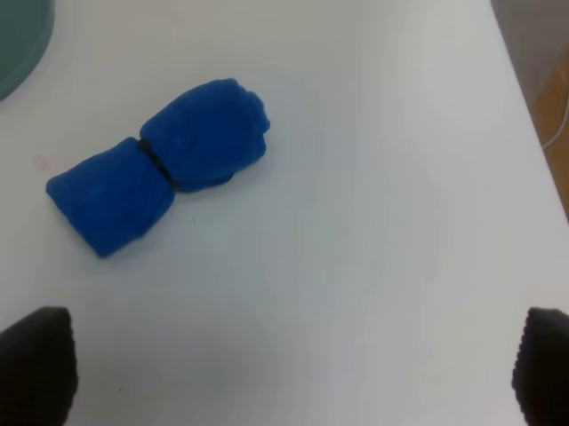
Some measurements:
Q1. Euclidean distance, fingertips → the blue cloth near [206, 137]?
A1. 10.8 inches

